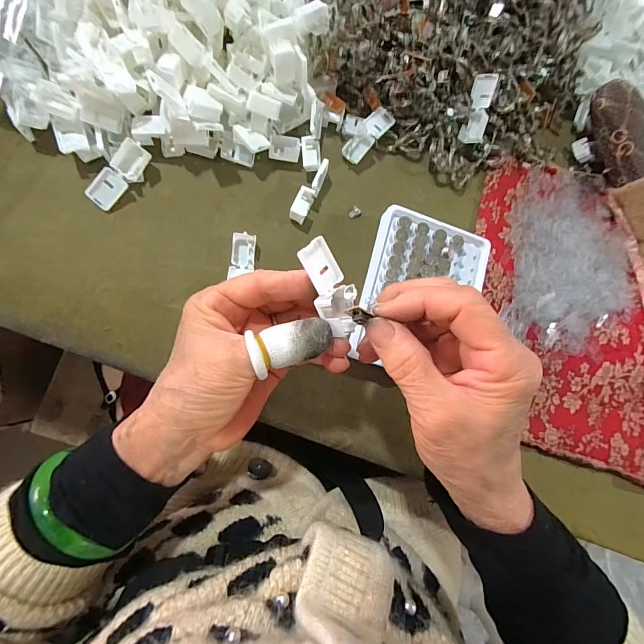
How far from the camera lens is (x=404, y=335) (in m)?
0.186

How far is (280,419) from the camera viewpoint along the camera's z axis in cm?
29.6

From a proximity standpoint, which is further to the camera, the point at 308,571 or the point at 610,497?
the point at 610,497

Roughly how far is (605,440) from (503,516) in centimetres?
21.4

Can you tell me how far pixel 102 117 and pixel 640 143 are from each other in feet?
1.537

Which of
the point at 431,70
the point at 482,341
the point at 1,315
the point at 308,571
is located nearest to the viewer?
the point at 482,341

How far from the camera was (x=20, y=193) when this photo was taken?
0.917ft

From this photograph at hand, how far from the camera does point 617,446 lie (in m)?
0.335

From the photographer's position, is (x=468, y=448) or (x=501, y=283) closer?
(x=468, y=448)

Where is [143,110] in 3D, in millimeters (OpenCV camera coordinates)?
(-138, -163, 289)

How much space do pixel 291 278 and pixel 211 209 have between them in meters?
0.140

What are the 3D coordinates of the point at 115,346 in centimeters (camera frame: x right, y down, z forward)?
(-15.4, 1.8, 28.0)

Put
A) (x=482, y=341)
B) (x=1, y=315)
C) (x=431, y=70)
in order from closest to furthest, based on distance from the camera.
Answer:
(x=482, y=341) < (x=1, y=315) < (x=431, y=70)

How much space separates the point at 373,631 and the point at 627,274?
14.88 inches

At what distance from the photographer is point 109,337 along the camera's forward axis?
28.0 cm

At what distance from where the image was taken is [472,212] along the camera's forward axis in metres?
0.353

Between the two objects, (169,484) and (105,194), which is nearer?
(169,484)

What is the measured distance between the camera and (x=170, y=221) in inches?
11.74

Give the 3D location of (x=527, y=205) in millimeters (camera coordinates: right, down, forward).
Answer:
(196, -111, 357)

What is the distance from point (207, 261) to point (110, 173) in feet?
0.309

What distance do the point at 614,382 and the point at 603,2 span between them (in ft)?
1.368

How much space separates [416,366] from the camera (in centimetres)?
17.9

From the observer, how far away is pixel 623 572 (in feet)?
3.374
